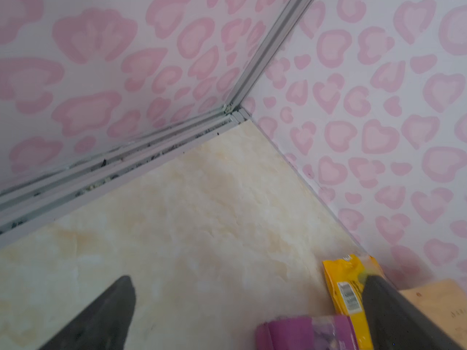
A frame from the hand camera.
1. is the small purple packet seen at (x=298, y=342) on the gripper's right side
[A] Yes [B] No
[A] Yes
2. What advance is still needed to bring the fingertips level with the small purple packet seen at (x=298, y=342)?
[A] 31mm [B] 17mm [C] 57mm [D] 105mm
[D] 105mm
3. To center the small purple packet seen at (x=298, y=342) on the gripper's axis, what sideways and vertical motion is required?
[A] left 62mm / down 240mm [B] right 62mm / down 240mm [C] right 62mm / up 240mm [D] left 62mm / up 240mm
[B] right 62mm / down 240mm
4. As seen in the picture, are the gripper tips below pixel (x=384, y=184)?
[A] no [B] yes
[B] yes
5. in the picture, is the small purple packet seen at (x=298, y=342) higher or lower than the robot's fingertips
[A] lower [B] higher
[A] lower
